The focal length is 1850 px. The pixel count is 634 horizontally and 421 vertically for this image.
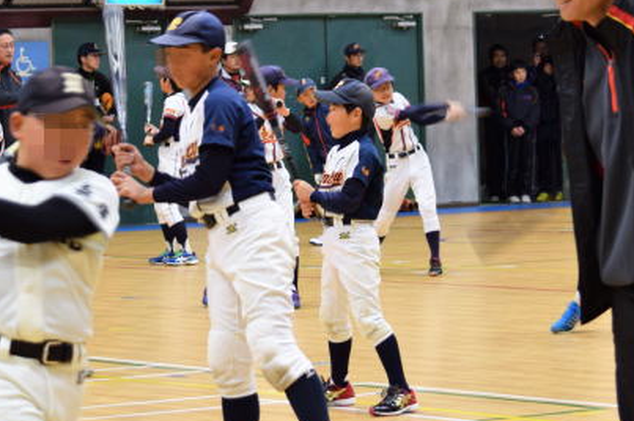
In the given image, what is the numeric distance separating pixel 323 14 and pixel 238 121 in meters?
22.3

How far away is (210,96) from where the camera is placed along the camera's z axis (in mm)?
8888

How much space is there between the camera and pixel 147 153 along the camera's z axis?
96.9ft

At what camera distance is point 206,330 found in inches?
621

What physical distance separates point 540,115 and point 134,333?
59.6 ft

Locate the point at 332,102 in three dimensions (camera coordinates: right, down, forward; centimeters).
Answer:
(10, -70, 1193)

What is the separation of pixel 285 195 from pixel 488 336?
8.14 feet

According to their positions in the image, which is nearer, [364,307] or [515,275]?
[364,307]

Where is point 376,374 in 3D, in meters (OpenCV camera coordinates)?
(0.42, 1.16, 13.06)

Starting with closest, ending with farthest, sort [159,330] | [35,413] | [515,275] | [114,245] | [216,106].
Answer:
1. [35,413]
2. [216,106]
3. [159,330]
4. [515,275]
5. [114,245]

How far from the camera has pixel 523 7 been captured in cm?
3238

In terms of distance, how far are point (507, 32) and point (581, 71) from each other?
30.8 metres

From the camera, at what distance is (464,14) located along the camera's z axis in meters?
32.1

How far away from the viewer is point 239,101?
888 cm

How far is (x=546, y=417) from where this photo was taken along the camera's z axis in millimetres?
10947

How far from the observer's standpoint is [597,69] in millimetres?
6122

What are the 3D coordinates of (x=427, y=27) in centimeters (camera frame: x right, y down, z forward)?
(190, -317, 3179)

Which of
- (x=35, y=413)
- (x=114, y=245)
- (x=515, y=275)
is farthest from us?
(x=114, y=245)

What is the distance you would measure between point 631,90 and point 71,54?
23.8 metres

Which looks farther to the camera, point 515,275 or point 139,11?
point 139,11

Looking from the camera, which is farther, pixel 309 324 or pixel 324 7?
pixel 324 7

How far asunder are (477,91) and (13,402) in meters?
28.0

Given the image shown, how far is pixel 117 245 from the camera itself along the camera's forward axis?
26.4 m
